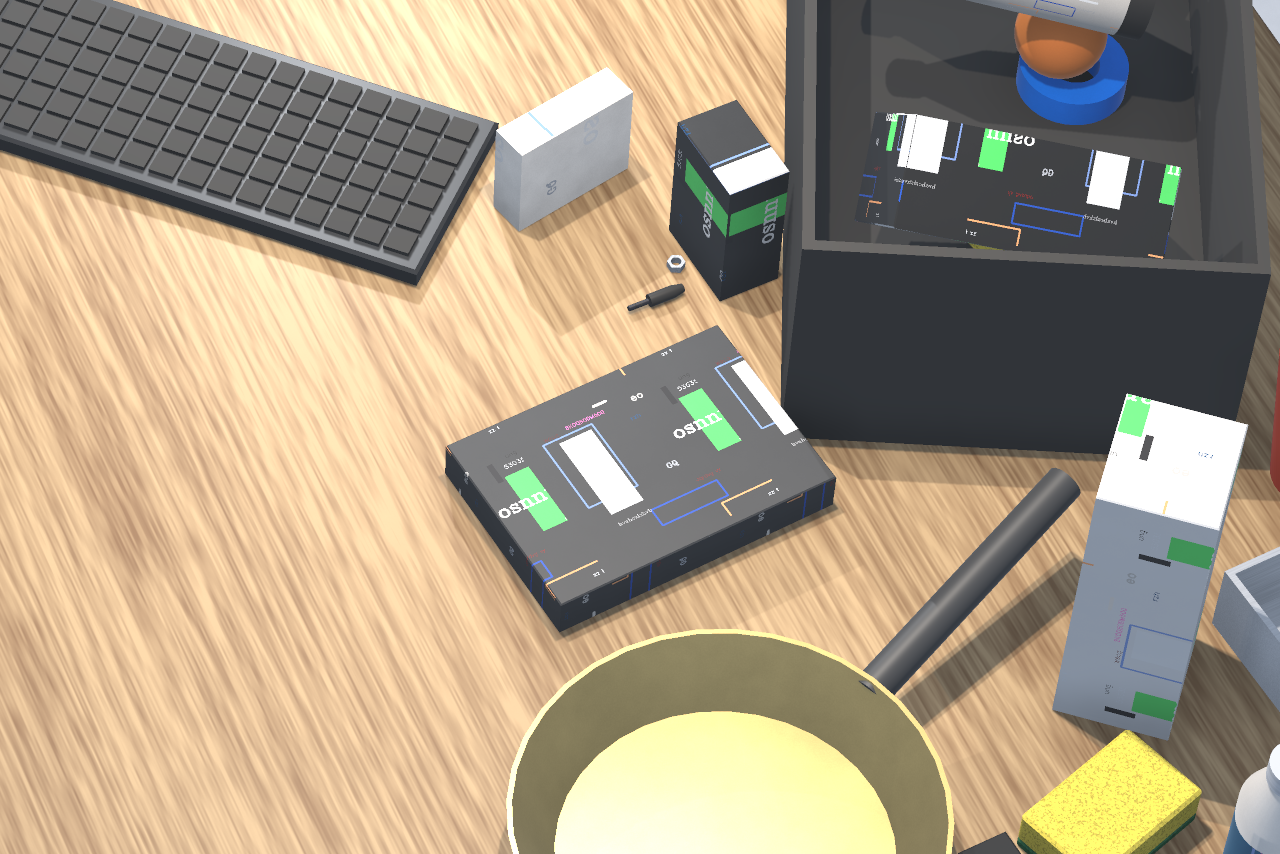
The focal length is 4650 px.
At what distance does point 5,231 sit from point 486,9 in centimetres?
34.2

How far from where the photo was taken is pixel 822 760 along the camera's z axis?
8.393 feet

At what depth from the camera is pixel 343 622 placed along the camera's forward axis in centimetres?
260.5

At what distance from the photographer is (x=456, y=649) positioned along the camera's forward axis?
8.521ft

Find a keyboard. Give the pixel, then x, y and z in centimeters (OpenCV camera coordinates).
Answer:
[235, 132], at (-24.4, -17.8, 280.5)

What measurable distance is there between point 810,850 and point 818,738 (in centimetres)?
7.4

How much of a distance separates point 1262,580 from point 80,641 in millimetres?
663

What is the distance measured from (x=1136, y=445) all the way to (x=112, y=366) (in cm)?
62.4

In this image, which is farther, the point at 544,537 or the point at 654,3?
the point at 654,3

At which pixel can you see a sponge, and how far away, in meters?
(1113, 805), 2.520 meters

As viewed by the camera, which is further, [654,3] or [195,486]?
[654,3]

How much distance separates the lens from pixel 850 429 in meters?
2.692

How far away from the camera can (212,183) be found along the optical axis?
2.776m

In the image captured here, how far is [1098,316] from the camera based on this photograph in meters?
2.604

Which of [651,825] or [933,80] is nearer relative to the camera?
[651,825]

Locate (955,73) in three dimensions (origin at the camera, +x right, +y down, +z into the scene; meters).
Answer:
(0.195, -0.219, 2.877)

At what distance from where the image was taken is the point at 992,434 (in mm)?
2692

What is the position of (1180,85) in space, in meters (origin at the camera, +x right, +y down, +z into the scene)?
(0.335, -0.212, 2.880)

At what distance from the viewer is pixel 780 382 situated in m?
2.725
